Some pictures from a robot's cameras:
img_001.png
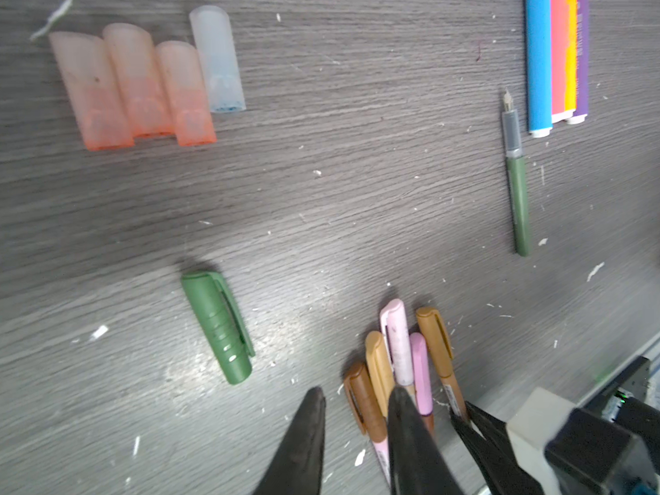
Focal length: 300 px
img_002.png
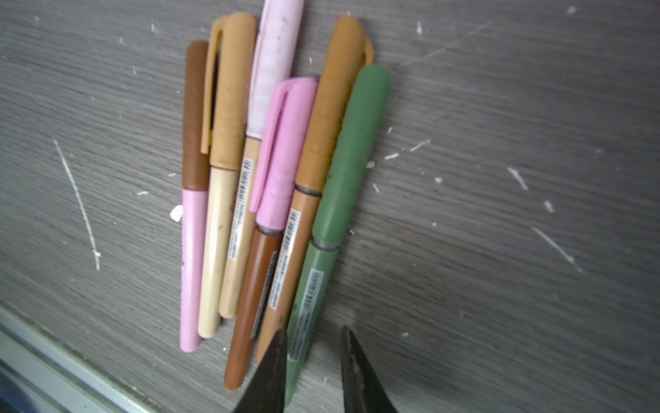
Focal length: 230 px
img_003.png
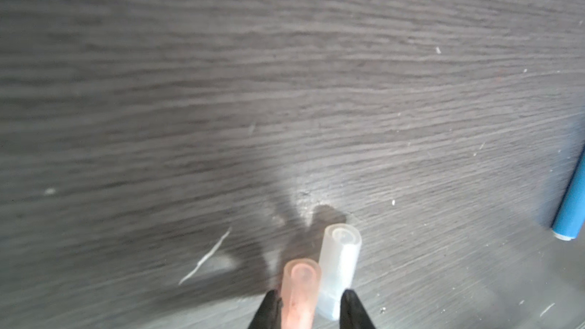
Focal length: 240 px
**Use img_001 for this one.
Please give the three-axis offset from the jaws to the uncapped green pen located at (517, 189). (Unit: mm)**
130 mm to the right, 14 mm up, 160 mm forward.

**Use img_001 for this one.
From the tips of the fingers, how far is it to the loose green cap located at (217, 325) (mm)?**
79 mm.

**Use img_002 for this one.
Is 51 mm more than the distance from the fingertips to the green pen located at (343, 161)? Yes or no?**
No.

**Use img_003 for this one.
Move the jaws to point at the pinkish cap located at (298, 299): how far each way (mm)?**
3 mm to the left, 3 mm up.

